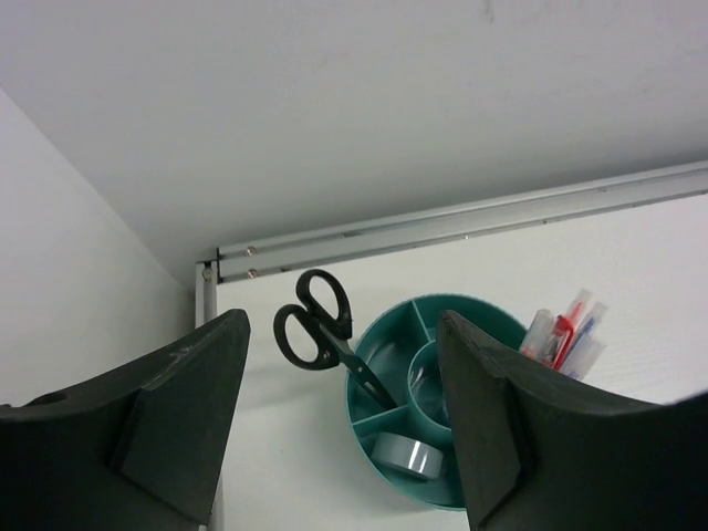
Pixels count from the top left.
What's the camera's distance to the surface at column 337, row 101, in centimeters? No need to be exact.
38 centimeters
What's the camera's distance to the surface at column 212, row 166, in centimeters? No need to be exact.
42 centimeters
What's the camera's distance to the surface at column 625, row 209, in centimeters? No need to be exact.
47 centimeters
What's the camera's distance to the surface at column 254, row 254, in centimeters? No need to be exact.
49 centimeters
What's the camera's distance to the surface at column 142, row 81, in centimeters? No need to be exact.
33 centimeters
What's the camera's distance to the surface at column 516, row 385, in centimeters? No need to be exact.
8 centimeters
